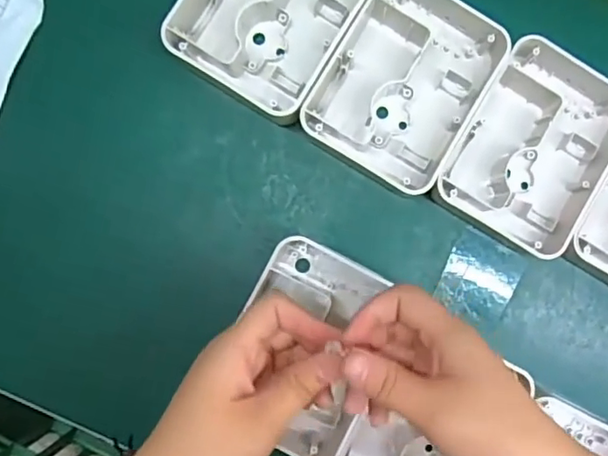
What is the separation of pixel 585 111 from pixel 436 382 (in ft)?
0.82

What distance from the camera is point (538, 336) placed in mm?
402

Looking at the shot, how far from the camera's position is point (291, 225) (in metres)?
0.41

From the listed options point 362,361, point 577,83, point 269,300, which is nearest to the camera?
point 362,361

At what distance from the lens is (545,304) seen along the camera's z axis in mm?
401

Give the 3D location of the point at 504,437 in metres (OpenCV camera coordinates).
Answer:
(0.086, 0.090, 0.238)

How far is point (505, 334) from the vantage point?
0.40 meters

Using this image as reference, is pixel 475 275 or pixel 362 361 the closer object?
pixel 362 361

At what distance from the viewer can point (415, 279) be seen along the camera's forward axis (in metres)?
0.41

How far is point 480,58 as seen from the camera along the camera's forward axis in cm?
39.4

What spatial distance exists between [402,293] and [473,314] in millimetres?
150

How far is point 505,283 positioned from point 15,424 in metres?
0.40

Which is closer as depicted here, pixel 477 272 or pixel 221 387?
pixel 221 387

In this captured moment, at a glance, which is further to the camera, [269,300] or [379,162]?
[379,162]

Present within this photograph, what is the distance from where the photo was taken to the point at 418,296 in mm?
276

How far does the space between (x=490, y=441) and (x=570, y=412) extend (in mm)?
196

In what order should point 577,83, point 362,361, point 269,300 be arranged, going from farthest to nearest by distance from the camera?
point 577,83
point 269,300
point 362,361

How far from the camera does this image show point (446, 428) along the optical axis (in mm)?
245

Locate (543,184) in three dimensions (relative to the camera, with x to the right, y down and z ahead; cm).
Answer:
(17.2, -3.1, 39.1)

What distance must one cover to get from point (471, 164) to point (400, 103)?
66 millimetres

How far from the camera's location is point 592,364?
0.40 m

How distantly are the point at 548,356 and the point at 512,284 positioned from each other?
0.06 meters

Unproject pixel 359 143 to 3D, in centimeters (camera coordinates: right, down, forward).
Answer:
(3.9, -5.9, 39.4)
